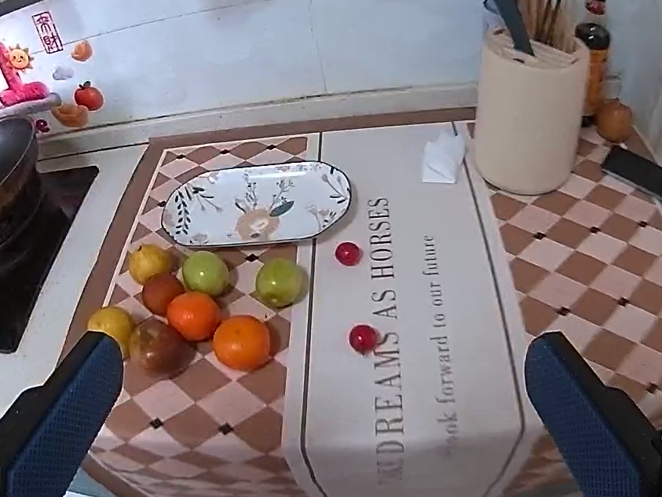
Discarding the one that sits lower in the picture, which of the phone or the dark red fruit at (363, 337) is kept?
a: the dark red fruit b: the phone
b
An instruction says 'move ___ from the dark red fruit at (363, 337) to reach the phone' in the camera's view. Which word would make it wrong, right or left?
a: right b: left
b
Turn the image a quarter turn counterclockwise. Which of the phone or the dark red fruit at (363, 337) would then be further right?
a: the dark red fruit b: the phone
a
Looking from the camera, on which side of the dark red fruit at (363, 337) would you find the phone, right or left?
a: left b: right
b
